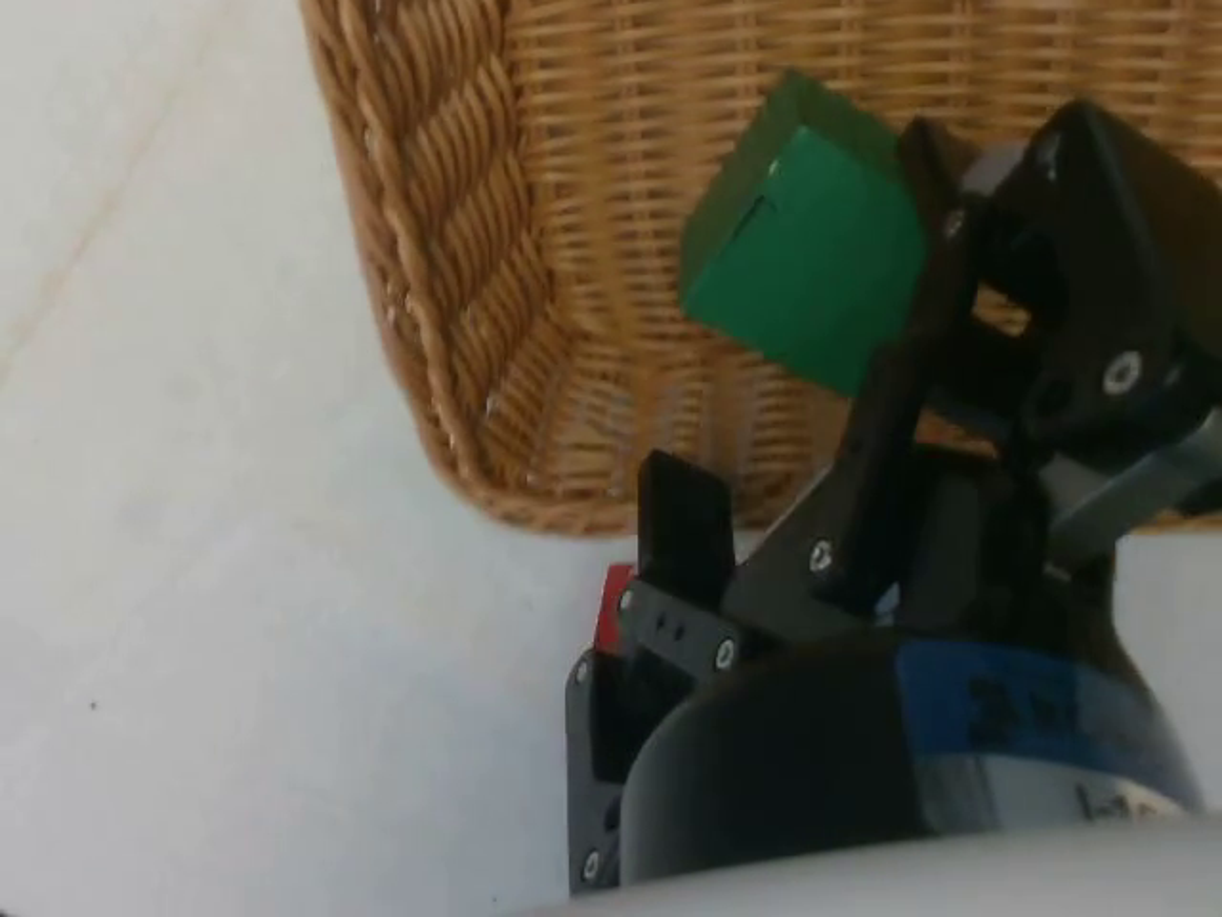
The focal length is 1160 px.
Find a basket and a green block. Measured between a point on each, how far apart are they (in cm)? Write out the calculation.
Basket: at (531, 144), depth ≈ 30.6 cm
Green block: at (804, 239), depth ≈ 25.7 cm
Offset in the image plane ≈ 7.3 cm
Depth offset = 30.6 - 25.7 = 4.9 cm
Total distance = sqrt(offset in the image plane^2 + depth offset^2) = sqrt(7.3^2 + 4.9^2) = 8.8 cm
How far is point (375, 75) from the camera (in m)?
0.252
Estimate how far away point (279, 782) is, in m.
0.477
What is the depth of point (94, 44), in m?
0.317
